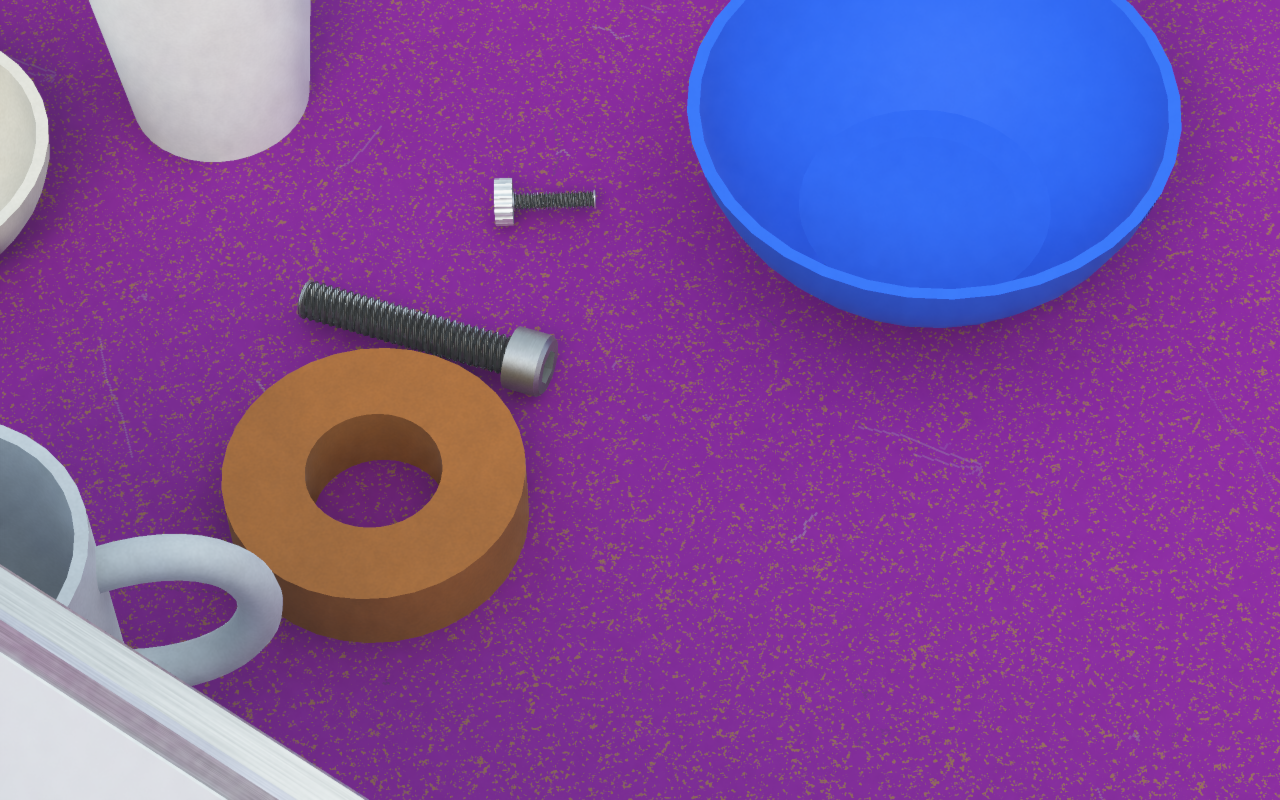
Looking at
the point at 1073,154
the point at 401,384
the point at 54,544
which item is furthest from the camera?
the point at 1073,154

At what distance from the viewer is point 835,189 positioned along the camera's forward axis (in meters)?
0.802

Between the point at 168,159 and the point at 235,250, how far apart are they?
1.41 inches

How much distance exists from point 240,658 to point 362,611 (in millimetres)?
34

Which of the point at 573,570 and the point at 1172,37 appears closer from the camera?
the point at 573,570

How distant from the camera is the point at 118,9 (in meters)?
0.767

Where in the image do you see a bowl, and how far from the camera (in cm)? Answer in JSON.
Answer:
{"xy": [934, 146], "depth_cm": 81.0}

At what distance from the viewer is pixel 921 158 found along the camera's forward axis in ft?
2.650

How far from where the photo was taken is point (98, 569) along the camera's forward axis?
0.667m

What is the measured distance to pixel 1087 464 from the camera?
2.483 feet

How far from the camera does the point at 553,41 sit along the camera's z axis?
0.839 meters

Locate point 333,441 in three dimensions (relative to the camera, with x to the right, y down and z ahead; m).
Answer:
(-0.072, 0.010, 0.748)

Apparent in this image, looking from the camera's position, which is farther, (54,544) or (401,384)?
(401,384)

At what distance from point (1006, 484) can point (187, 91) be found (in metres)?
0.224

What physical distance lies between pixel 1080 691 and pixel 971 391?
0.284 feet

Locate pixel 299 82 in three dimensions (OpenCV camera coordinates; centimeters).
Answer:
(-8.7, -8.1, 81.1)

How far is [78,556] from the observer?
2.154ft

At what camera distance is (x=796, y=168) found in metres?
0.803

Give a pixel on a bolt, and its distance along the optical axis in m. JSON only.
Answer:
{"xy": [437, 336], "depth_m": 0.768}
